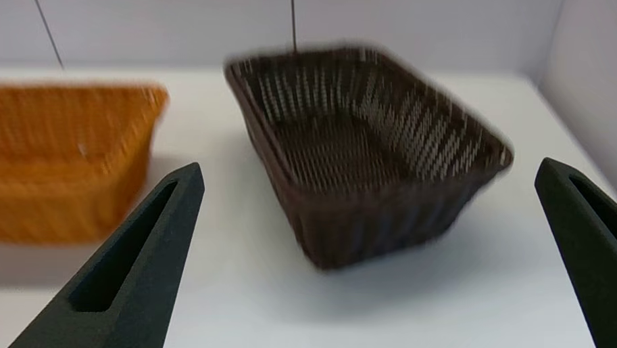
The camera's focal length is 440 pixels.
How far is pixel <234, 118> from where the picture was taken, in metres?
0.587 metres
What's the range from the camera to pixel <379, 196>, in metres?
0.298 metres
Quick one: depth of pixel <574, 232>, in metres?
0.100 metres
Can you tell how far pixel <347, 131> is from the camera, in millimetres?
528 millimetres
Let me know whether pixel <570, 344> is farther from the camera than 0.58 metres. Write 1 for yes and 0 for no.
0
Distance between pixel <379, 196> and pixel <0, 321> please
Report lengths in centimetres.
29.4 centimetres
